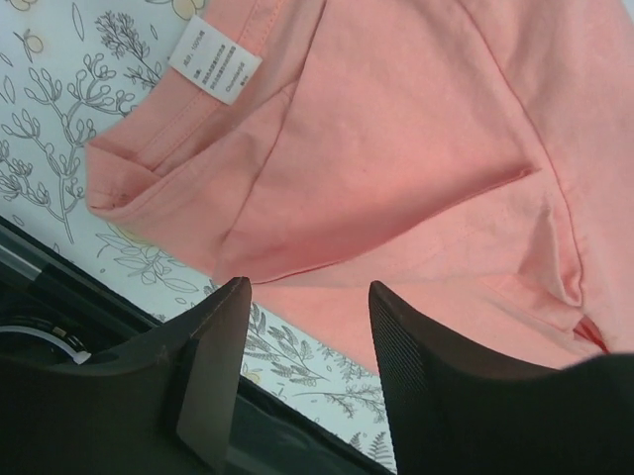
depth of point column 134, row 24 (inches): 6.7
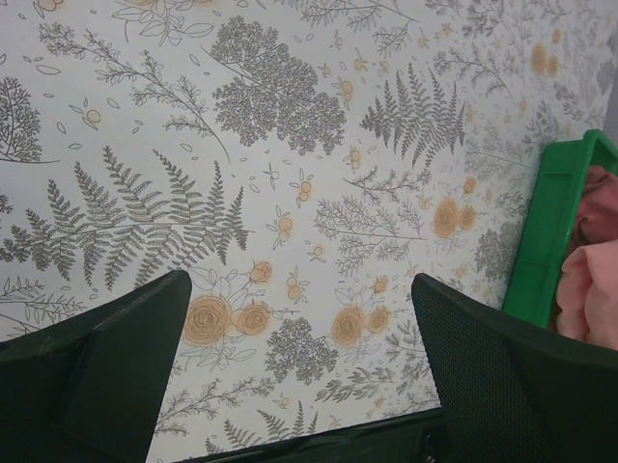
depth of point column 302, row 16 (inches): 11.7
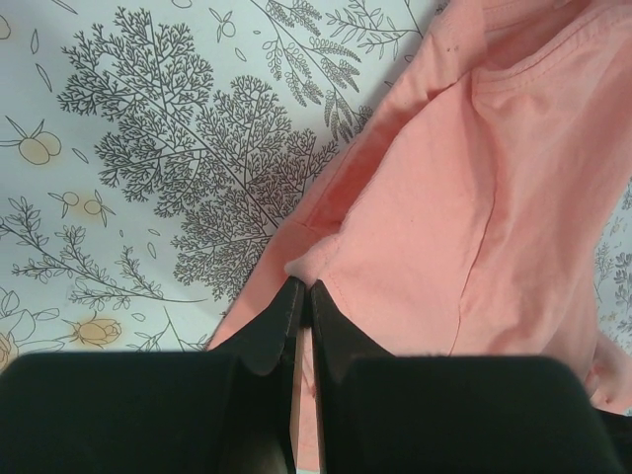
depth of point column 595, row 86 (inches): 8.8
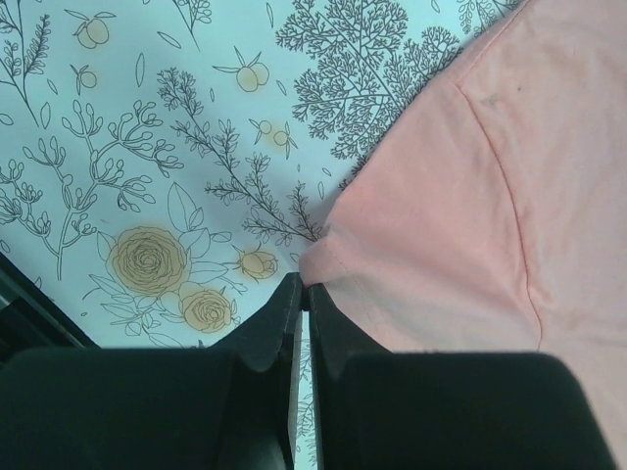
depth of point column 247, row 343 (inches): 3.3
